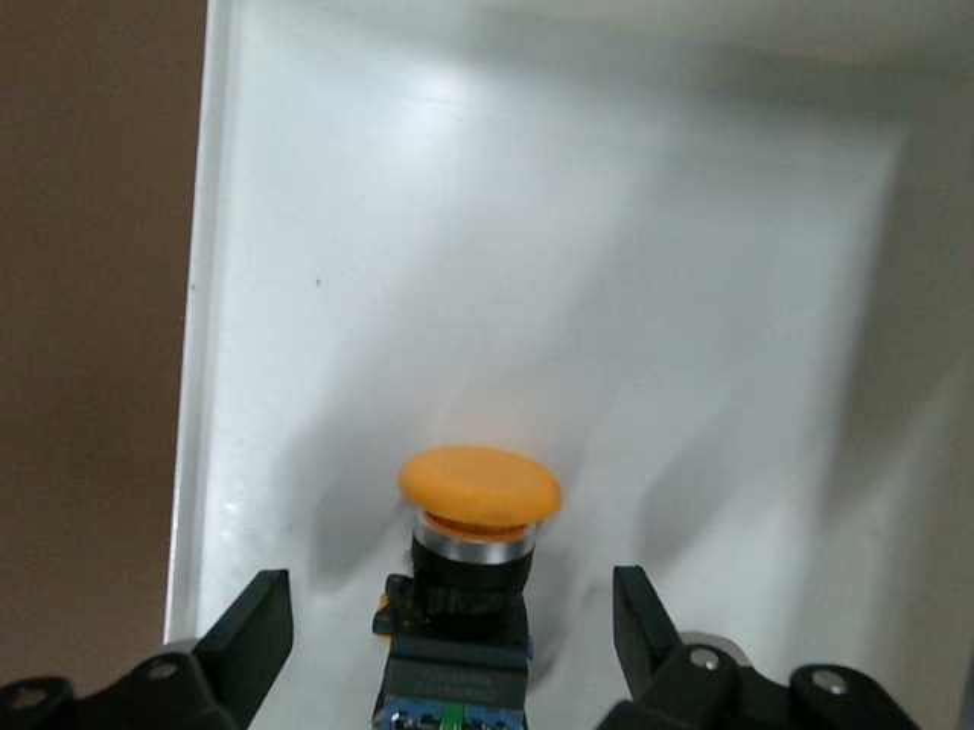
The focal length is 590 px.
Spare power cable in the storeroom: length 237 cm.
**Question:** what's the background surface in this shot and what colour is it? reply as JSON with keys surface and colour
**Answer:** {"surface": "smooth, slightly shiny panel or tray", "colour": "white"}

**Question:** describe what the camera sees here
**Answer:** An orange mushroom-head push button on a black body sits between two open black gripper fingers, against a smooth white surface with a brown area to the left.

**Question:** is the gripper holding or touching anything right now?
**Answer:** No, the jaws are open and empty

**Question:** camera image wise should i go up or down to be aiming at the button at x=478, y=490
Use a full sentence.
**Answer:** To be aimed dead at the button at x=478, y=490, I should move in my camera view up.

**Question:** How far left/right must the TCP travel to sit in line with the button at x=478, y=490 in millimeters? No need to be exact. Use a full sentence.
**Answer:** Laterally, the button at x=478, y=490 lies away from the gripper tips by 8 millimetres to the right.

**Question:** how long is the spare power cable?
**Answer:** 237 cm

